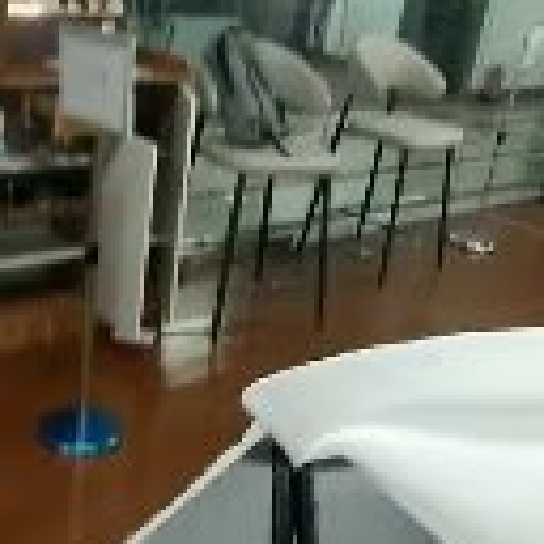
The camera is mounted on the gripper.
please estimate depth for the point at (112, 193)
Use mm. Maybe 2752 mm.
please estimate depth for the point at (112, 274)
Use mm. Maybe 2820 mm.
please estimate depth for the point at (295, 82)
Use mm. Maybe 3108 mm.
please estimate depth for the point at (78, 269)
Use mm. Maybe 2838 mm.
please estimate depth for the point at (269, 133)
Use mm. Maybe 3001 mm.
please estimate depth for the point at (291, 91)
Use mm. Maybe 3113 mm.
